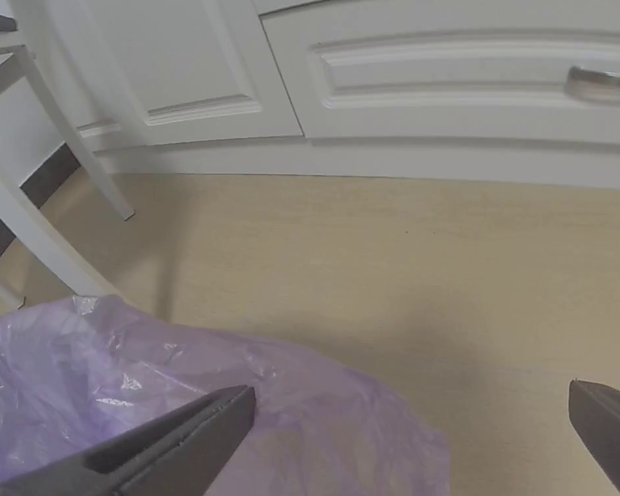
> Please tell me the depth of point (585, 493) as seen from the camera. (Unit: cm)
~17.5 cm
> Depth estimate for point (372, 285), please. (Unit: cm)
~38.7 cm
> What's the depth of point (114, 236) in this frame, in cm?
~68.1 cm
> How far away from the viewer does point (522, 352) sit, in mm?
~270 mm
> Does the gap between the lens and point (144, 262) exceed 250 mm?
yes
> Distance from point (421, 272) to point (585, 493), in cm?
~27.1 cm
